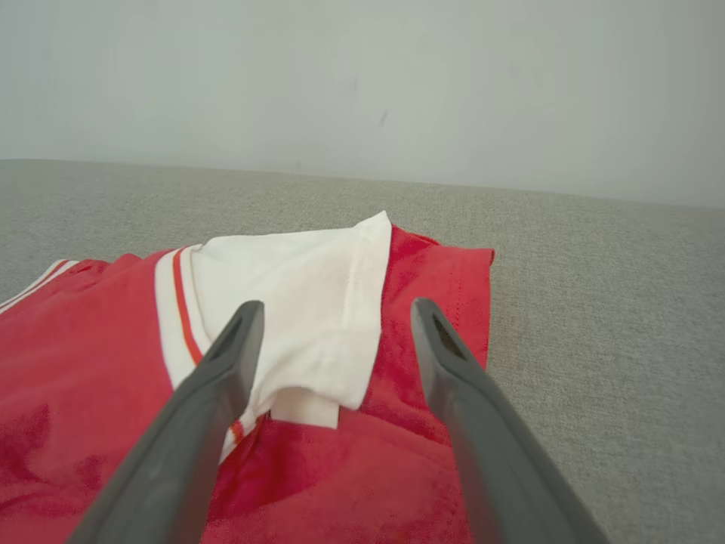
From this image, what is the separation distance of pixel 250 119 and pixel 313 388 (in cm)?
44.2

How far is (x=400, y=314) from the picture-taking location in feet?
0.56

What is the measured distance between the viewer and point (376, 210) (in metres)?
0.28

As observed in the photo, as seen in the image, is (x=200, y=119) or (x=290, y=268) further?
(x=200, y=119)

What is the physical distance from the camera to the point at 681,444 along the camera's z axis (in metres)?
0.14

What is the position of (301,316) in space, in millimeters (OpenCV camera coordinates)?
(-27, 19, 159)

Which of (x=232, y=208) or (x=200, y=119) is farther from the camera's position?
(x=200, y=119)

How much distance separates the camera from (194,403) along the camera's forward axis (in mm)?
72

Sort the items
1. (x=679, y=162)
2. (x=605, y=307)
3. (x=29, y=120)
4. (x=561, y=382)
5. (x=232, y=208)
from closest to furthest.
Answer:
1. (x=561, y=382)
2. (x=605, y=307)
3. (x=232, y=208)
4. (x=679, y=162)
5. (x=29, y=120)

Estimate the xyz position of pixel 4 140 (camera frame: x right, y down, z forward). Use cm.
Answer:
(-61.6, -22.7, 60.7)

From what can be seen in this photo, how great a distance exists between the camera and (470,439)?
7.1 centimetres

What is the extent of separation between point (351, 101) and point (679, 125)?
0.33 metres

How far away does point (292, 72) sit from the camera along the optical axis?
1.423 feet

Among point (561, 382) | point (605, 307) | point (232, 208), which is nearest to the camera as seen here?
point (561, 382)

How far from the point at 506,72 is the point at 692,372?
327 mm

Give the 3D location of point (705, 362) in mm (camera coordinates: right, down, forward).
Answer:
(158, 41, 167)

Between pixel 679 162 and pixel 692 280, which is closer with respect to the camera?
pixel 692 280

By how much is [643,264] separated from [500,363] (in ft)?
0.41

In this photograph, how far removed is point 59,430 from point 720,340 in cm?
28.4

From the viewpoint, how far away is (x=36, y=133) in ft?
1.90

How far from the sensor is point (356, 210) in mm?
286

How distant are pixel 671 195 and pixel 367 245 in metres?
0.40

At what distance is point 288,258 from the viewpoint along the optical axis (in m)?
0.18
